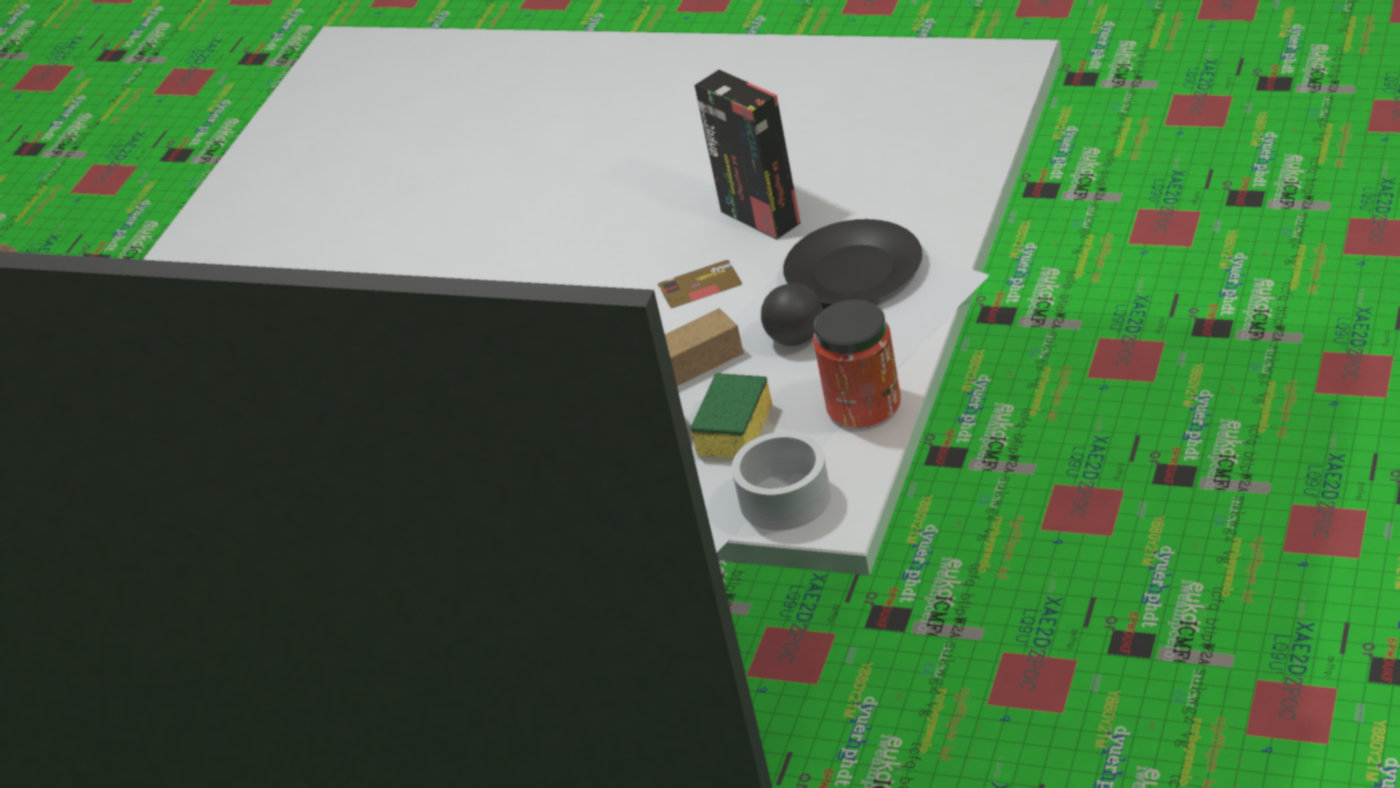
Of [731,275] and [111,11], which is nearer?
[731,275]

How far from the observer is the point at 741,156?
2692mm

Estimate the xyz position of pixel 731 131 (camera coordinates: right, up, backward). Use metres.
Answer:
(0.035, 0.291, -2.679)

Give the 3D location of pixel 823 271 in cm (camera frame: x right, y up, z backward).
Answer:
(13.6, 13.5, -266.6)

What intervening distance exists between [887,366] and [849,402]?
5.3 centimetres

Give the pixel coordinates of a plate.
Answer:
[854,260]

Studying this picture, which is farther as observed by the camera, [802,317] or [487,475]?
[802,317]

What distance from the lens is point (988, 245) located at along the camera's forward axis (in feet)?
8.81

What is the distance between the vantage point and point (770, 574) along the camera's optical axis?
10.944 feet

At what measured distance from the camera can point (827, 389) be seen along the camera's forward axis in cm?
244.0

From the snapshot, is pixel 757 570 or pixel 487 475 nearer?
pixel 487 475

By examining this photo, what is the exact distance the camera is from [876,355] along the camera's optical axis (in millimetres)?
2399

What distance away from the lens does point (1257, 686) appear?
302.4cm

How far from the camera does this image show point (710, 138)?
272.2 centimetres

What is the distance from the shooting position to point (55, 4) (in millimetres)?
5039

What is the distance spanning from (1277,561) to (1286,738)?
0.31 m

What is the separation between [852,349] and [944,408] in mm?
1172

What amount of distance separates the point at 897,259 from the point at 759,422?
0.30 metres
